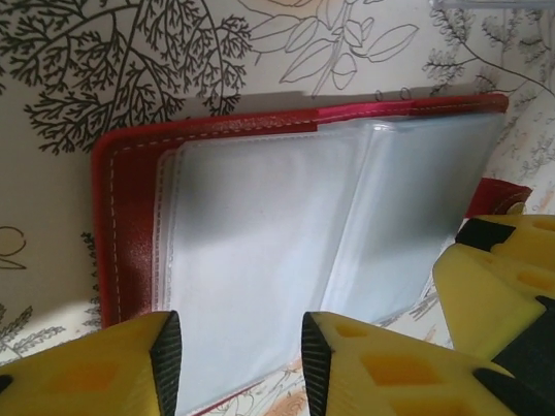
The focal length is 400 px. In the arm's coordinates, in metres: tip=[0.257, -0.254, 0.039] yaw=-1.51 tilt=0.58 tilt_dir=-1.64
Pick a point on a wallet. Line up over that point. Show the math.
Wallet: pixel (243, 223)
Going straight down, the gripper lands at: (202, 281)
Gap right in the picture ≈ 0.013 m
Gap up in the picture ≈ 0.013 m
Picture right, in the arm's axes = (cos(yaw), sin(yaw)) = (cos(-1.51), sin(-1.51)) = (0.061, -0.998)
Picture up, in the arm's axes = (-sin(yaw), cos(yaw)) = (0.998, 0.061)
Move = gap right × picture right + gap up × picture up = 0.013 × (0.061, -0.998) + 0.013 × (0.998, 0.061) = (0.014, -0.012) m
New position = tip + move = (0.257, -0.254) + (0.014, -0.012) = (0.271, -0.266) m
Length of the move = √(0.014² + (-0.012)²) = 0.018 m
Lined up before moving (within 0.02 m)? 0.018 < 0.02, so yes
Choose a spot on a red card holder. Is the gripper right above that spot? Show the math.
Red card holder: pixel (129, 153)
Going straight down, the gripper lands at: (202, 281)
Gap right in the picture ≈ -0.014 m
Gap up in the picture ≈ 0.041 m
Picture right, in the arm's axes = (cos(yaw), sin(yaw)) = (cos(-1.51), sin(-1.51)) = (0.061, -0.998)
Picture up, in the arm's axes = (-sin(yaw), cos(yaw)) = (0.998, 0.061)
Move = gap right × picture right + gap up × picture up = -0.014 × (0.061, -0.998) + 0.041 × (0.998, 0.061) = (0.040, 0.016) m
New position = tip + move = (0.257, -0.254) + (0.040, 0.016) = (0.297, -0.238) m
Length of the move = √(0.040² + 0.016²) = 0.043 m
Lined up (within 0.02 m)? 0.043 ≥ 0.02, so no
